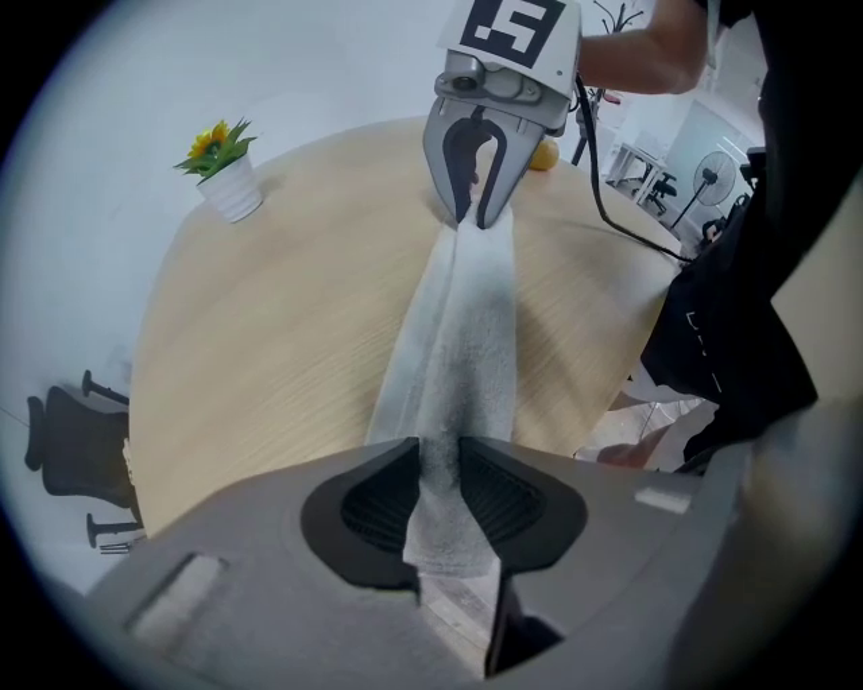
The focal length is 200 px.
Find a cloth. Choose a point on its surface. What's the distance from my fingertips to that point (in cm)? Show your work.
Where the fingertips would meet: at (449, 433), depth: about 11.0 cm
Cloth: at (448, 387), depth: about 13.4 cm
Ahead = object depth - fingertip depth = 13.4 - 11.0 = 2.4 cm
Right of the fingertips: about 0.1 cm
Down from the fingertips: about -2.2 cm
Straight-line distance = sqrt(ahead^2 + right^2 + down^2) = sqrt(2.4^2 + 0.1^2 + (-2.2)^2) = 3.3 cm
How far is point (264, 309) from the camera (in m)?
0.162
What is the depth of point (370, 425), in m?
0.123
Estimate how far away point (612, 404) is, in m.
0.124
